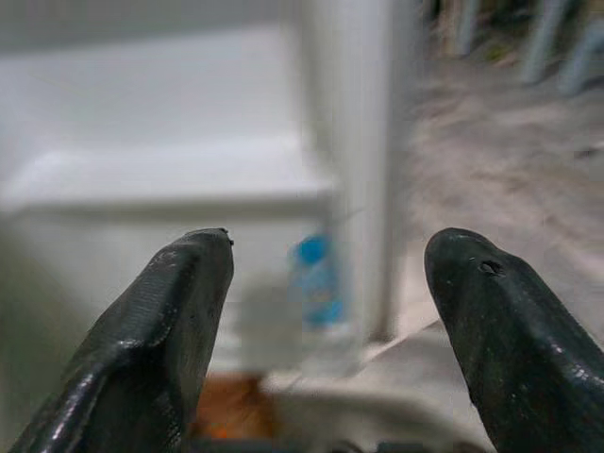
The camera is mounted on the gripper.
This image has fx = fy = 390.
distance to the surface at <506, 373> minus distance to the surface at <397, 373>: -31.8 inches
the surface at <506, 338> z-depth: 2.6 inches
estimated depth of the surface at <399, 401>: 33.5 inches
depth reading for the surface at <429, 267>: 4.1 inches
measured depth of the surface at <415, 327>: 36.0 inches
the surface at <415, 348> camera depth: 35.1 inches
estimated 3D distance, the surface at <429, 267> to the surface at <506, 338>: 1.5 inches
